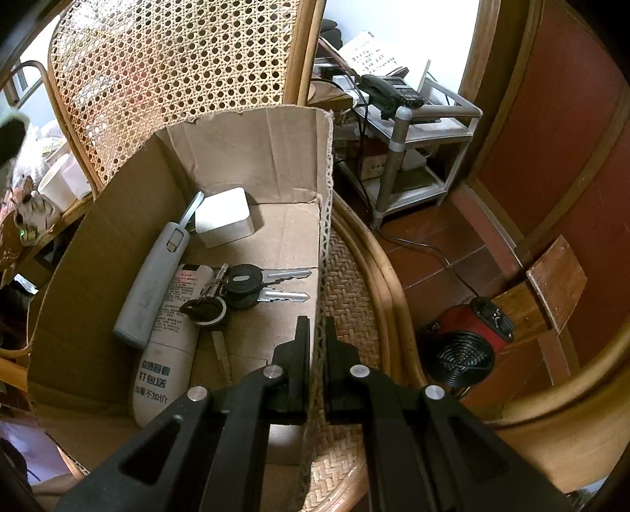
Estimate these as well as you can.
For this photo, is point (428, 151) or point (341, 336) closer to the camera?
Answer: point (341, 336)
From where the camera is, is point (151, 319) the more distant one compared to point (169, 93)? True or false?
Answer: false
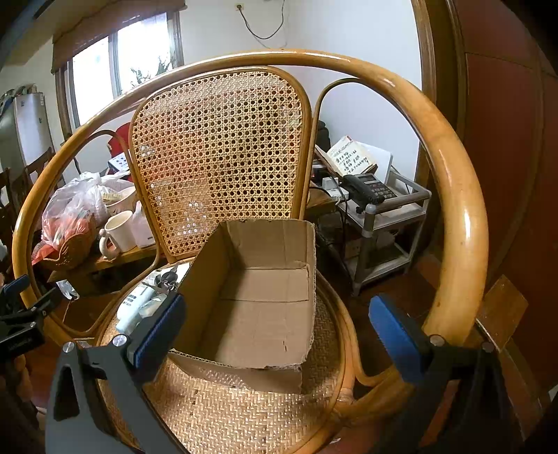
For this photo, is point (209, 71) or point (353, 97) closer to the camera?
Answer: point (209, 71)
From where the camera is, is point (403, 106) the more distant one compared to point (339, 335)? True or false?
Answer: false
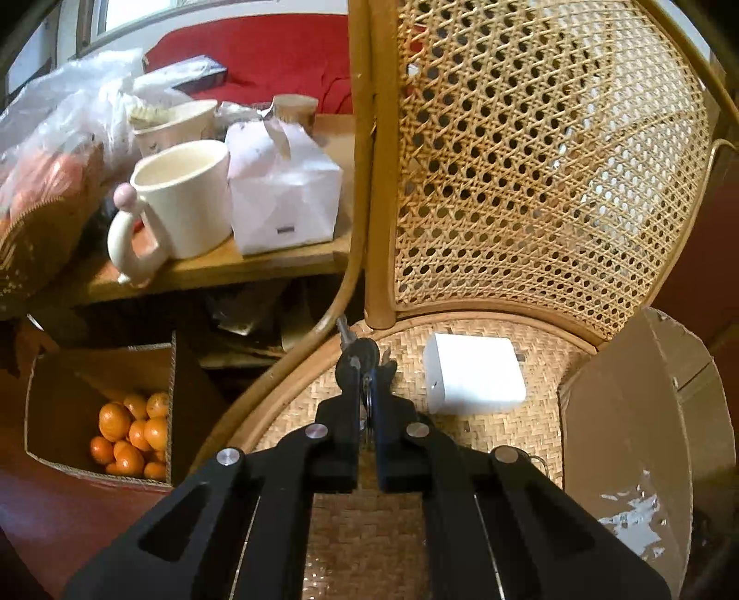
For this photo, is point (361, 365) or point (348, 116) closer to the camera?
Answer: point (361, 365)
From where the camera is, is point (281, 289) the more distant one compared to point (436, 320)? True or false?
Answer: true
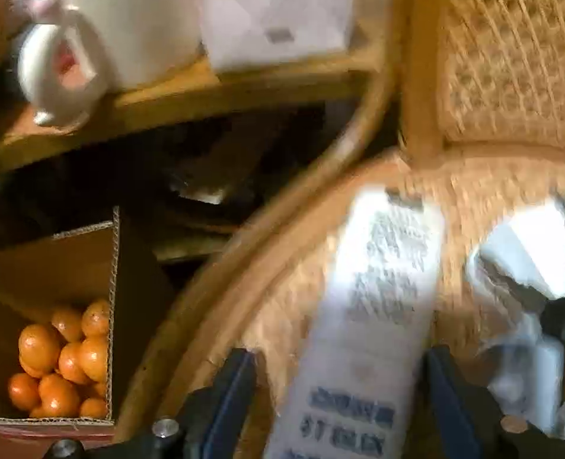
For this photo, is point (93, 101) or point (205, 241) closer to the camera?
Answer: point (93, 101)
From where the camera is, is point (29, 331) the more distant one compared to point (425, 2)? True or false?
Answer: true
